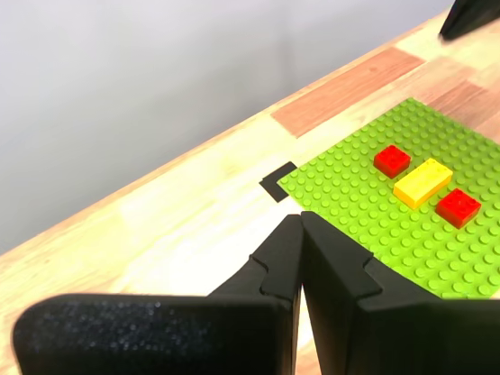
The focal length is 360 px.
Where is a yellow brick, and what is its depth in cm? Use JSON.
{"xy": [423, 184], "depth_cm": 41.4}
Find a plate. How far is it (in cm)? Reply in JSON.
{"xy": [486, 244], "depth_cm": 37.2}
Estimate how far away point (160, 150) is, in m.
1.15
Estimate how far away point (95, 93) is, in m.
0.93
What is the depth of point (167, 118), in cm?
109.6
